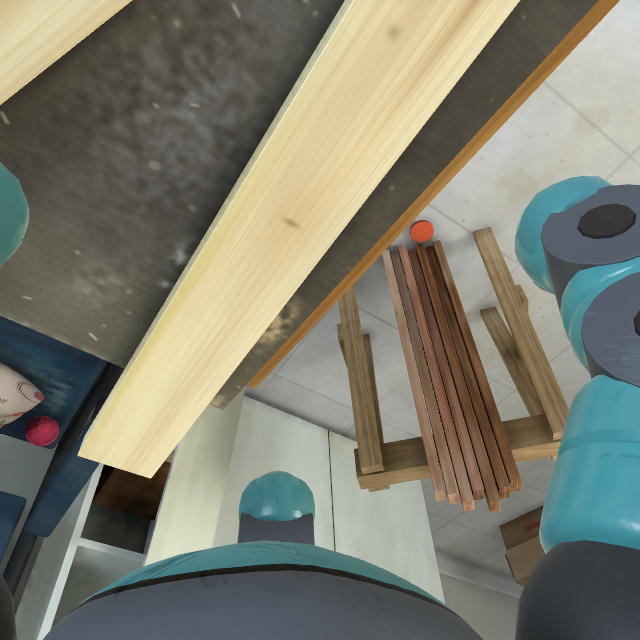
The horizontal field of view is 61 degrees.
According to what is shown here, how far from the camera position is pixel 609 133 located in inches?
49.09

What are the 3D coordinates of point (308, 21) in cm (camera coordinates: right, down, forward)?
(-0.5, -12.7, 23.2)

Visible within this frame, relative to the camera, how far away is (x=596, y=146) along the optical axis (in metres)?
1.266

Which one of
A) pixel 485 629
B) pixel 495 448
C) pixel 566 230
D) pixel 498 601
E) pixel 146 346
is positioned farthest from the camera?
pixel 498 601

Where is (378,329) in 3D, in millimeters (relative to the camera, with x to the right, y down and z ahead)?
(172, 28, 1605)

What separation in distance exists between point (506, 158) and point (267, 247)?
115.0 cm

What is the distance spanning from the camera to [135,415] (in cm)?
36.2

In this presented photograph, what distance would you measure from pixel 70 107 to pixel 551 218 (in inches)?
9.20

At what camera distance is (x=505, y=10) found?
216mm

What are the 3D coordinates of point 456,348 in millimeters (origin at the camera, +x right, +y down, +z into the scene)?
(296, 62, 1179)

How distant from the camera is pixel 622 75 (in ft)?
3.825

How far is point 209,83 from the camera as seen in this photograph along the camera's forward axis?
247 mm

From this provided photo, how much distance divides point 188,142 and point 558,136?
47.44 inches

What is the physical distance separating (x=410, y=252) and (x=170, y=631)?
1.419 m

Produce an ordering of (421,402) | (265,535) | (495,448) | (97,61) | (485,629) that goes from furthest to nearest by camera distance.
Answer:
(485,629), (421,402), (495,448), (97,61), (265,535)

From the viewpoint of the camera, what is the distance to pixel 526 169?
1297mm

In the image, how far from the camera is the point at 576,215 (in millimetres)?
96

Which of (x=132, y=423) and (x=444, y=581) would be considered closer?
(x=132, y=423)

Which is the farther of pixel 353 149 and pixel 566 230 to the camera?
pixel 353 149

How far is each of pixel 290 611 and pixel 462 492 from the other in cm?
101.8

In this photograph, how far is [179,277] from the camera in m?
0.312

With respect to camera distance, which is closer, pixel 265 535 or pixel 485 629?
pixel 265 535

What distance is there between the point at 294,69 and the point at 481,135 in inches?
4.16
